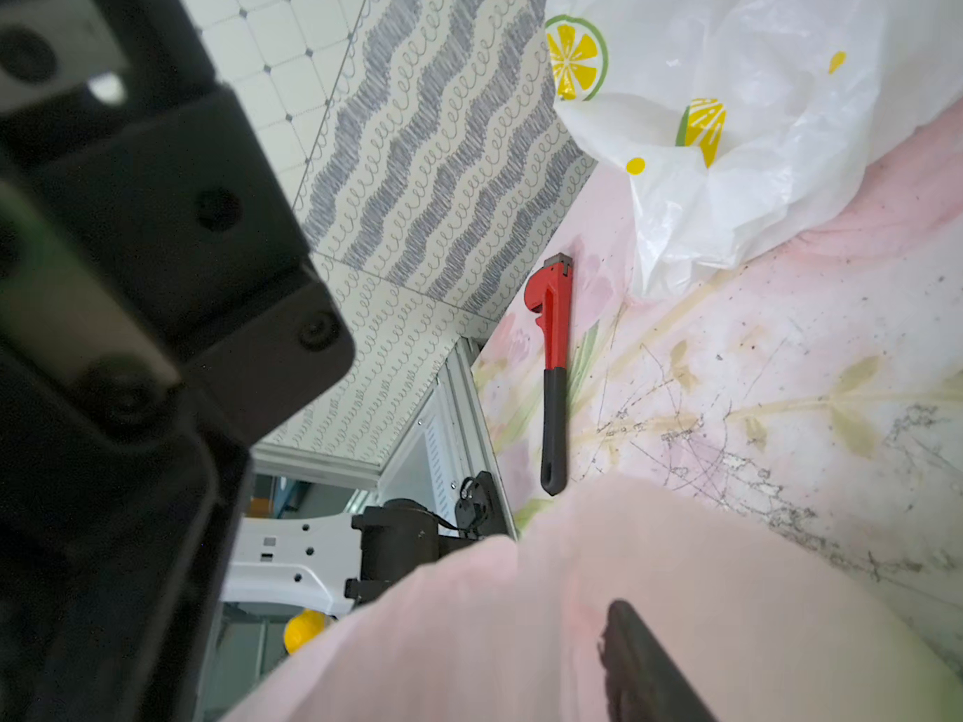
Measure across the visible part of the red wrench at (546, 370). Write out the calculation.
Real size ≈ 21.7 cm
Opposite edges: (543, 489), (549, 258)
Size in the image = √((549 - 543)² + (489 - 258)²) = 231 px
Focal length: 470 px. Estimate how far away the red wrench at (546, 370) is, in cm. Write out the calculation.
Depth = focal length · real size / size in the image = 470 · 21.7 / 231 = 44.2 cm
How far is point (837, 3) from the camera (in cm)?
25.2
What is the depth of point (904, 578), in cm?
21.3
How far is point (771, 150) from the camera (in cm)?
24.8
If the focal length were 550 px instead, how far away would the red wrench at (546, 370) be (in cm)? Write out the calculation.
Depth = focal length · real size / size in the image = 550 · 21.7 / 231 = 51.7 cm
